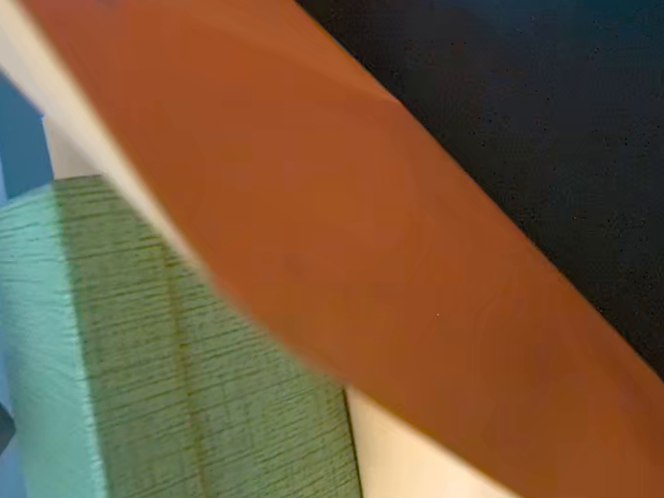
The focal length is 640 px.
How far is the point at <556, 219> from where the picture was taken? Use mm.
About 150 millimetres.

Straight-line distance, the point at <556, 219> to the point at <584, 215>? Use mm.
About 9 millimetres.

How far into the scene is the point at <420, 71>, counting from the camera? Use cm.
About 18.9 centimetres.

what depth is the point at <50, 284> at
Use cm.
About 23.2 centimetres.

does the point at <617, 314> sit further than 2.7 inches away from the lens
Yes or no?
Yes.

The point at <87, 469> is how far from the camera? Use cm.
About 22.9 centimetres.

